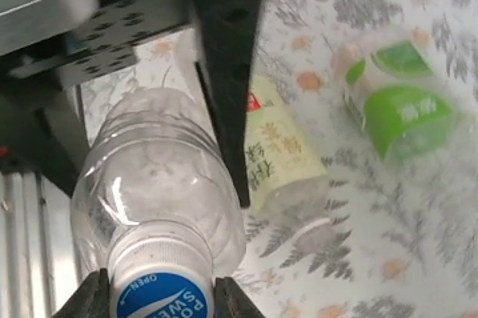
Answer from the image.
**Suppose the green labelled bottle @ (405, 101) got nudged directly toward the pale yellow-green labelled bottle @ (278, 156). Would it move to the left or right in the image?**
Left

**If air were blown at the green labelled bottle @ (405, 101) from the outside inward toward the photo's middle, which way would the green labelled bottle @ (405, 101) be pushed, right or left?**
Left

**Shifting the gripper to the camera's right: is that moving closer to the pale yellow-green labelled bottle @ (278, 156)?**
Yes

